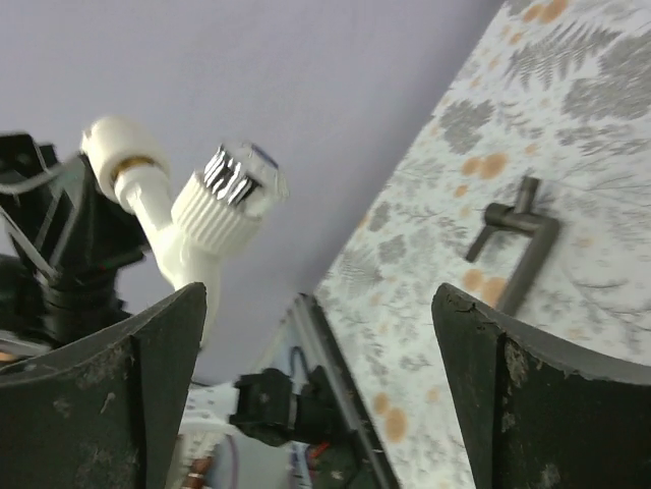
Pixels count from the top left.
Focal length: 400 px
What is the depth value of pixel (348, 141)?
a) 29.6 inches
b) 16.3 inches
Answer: a) 29.6 inches
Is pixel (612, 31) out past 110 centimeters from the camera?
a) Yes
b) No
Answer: b) No
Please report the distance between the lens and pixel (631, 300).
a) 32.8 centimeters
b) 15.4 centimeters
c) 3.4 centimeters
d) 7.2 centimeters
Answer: a) 32.8 centimeters
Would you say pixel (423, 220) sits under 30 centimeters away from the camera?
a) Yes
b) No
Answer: b) No
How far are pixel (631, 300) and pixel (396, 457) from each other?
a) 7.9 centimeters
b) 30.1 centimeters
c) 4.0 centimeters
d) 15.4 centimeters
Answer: b) 30.1 centimeters
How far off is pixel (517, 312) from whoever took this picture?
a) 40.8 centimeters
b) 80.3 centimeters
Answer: a) 40.8 centimeters
